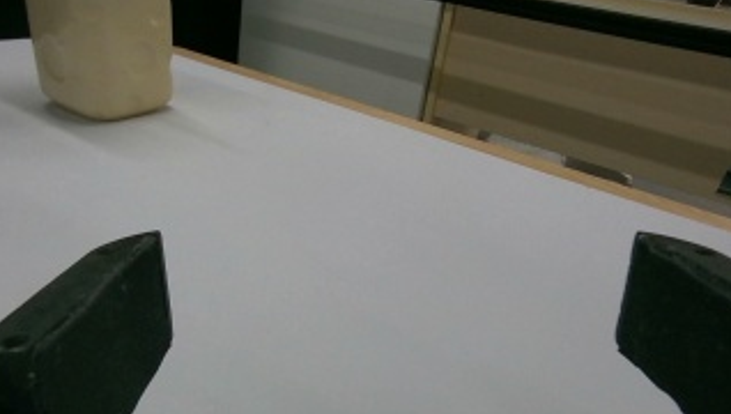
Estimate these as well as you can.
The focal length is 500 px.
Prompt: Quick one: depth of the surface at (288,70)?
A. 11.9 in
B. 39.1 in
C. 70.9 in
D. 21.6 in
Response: C

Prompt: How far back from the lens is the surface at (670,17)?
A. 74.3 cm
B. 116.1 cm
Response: B

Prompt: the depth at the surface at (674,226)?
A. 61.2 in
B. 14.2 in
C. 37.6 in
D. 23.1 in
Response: B

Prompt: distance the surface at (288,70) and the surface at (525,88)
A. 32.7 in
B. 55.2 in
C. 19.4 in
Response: A

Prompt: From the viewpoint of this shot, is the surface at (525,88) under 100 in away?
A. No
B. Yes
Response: B

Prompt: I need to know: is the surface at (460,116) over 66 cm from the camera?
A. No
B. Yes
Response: B

